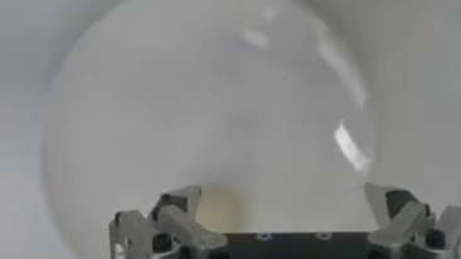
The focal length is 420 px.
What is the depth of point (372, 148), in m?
0.439
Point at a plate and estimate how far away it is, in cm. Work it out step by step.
Pixel: (210, 98)
Edge pixels: (44, 148), (365, 88)
Span in the image = sqrt((365 - 44)**2 + (148 - 88)**2) = 327 px
True span ~ 30.4 cm
Depth = focal length * true span / span in the image = 420 * 30.4 / 327 = 39.0 cm
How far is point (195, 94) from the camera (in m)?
0.391
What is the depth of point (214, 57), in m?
0.391
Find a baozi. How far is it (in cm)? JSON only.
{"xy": [221, 204], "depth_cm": 40.7}
